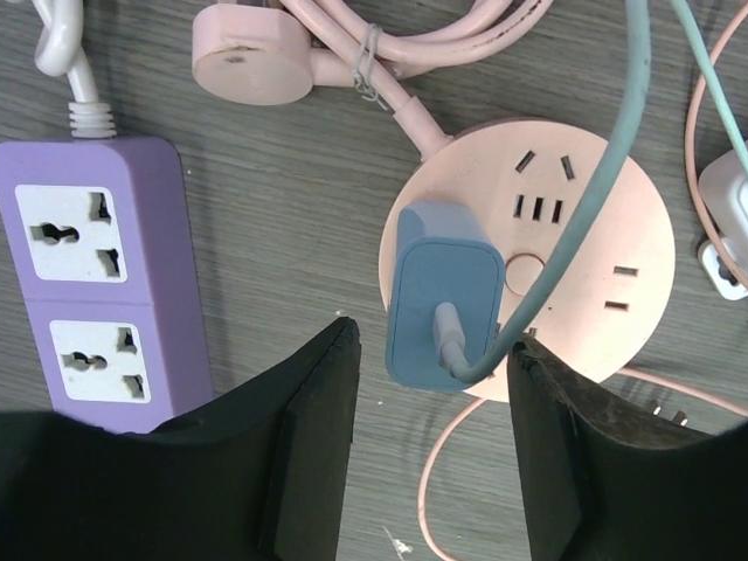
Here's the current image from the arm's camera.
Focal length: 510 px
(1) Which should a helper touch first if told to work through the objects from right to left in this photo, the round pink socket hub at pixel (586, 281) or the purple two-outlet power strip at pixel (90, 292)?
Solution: the round pink socket hub
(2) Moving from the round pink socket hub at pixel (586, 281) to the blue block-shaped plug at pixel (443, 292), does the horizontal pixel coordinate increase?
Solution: no
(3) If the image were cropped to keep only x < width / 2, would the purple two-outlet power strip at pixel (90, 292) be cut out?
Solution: no
